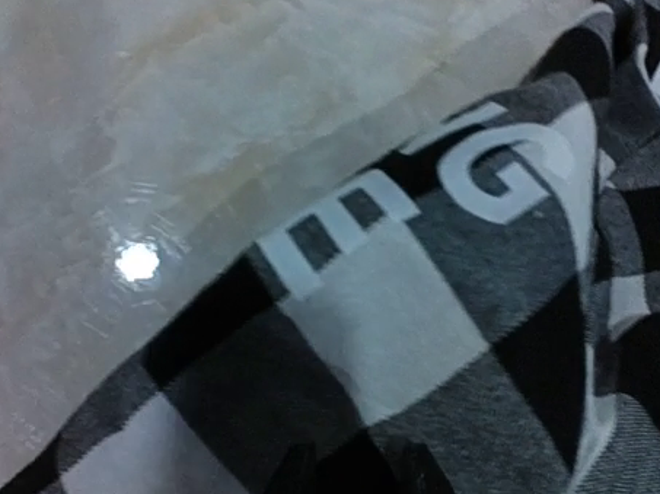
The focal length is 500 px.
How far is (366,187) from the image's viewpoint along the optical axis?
12.5cm

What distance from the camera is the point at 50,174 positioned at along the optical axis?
0.13 m

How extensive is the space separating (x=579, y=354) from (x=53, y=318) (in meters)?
0.14

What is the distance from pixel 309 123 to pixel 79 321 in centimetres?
9.5

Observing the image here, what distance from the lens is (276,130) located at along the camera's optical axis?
0.506 feet

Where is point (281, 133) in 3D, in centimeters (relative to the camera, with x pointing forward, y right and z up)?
(15.5, -1.5, 3.6)

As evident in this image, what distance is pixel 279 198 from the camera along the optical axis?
151mm

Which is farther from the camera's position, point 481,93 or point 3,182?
point 481,93

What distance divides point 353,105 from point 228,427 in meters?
0.11

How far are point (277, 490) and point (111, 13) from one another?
15.1cm

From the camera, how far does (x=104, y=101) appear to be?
5.54 inches

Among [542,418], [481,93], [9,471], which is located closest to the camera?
[542,418]

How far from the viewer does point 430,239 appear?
113mm

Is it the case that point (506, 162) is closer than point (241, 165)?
Yes

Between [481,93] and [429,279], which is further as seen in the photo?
[481,93]

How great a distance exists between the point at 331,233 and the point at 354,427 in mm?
45

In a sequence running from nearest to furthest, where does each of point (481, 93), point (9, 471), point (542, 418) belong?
point (542, 418) → point (9, 471) → point (481, 93)

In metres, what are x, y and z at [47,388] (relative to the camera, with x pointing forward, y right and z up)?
(0.126, -0.082, -0.042)

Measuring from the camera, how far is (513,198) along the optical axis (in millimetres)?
118

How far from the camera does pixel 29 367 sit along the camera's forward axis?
0.409 ft

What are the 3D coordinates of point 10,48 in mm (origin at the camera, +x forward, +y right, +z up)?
(134, -108, 64)

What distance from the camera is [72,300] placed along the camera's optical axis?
13.1cm

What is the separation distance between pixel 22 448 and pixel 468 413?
0.12m
